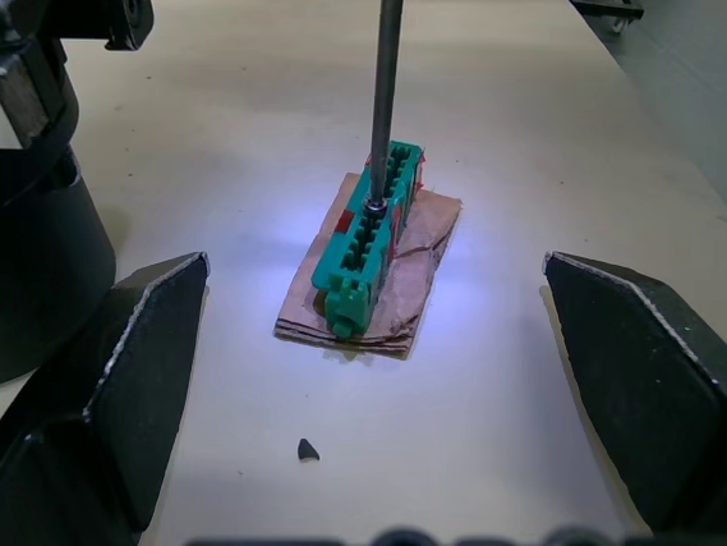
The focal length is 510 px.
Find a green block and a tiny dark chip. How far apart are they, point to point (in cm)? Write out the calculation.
Green block: at (352, 270), depth ≈ 10.3 cm
Tiny dark chip: at (308, 453), depth ≈ 8.9 cm
Difference in the image plane ≈ 3.3 cm
Depth difference = 10.3 − 8.9 = 1.4 cm
Distance = √(difference in the image plane² + depth difference²) = √(3.3² + 1.4²) = 3.6 cm
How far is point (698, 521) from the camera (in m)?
0.062
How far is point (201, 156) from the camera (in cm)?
14.8
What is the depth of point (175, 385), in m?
0.087
